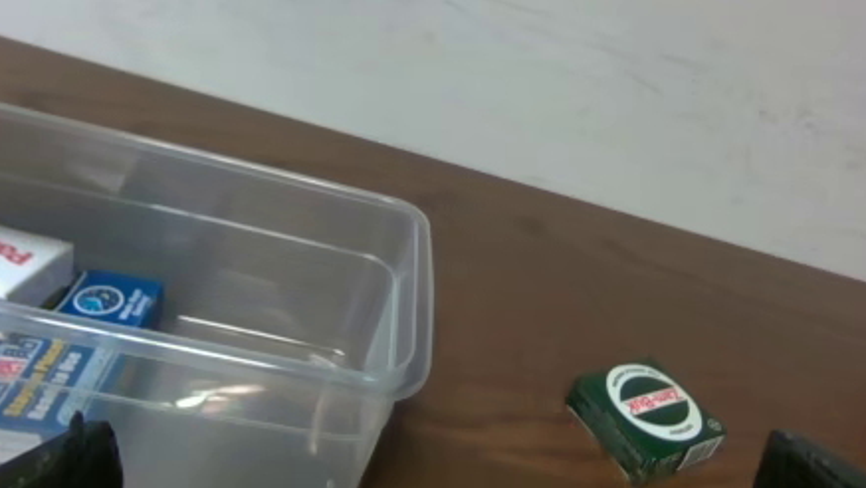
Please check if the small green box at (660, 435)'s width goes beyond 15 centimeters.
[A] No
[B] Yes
A
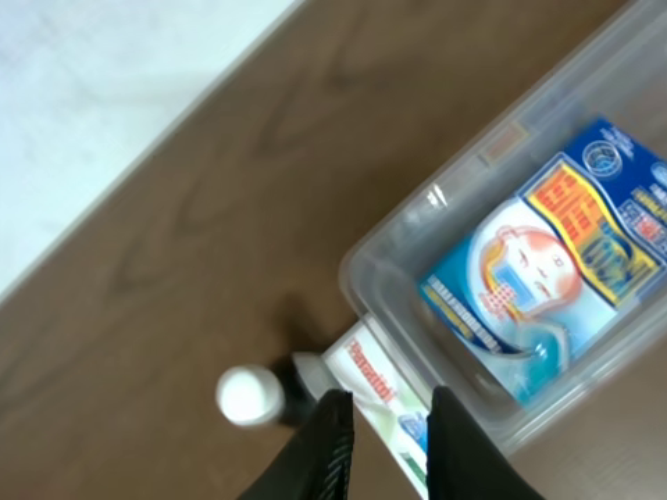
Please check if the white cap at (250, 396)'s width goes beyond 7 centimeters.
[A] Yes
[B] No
B
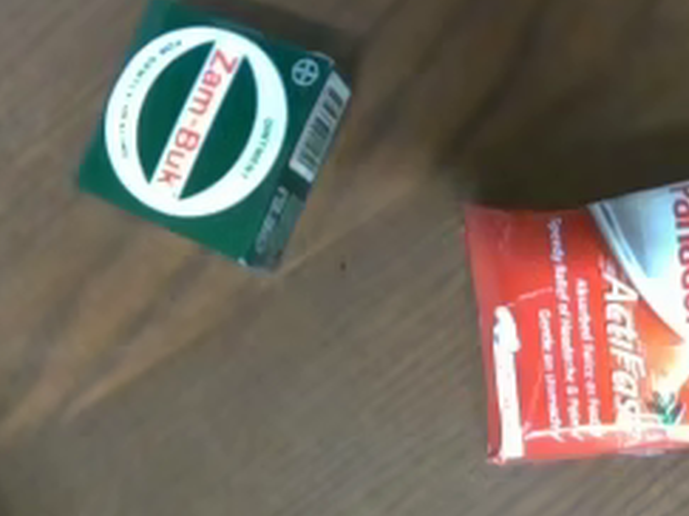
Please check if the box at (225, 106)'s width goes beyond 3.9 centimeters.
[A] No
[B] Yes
B
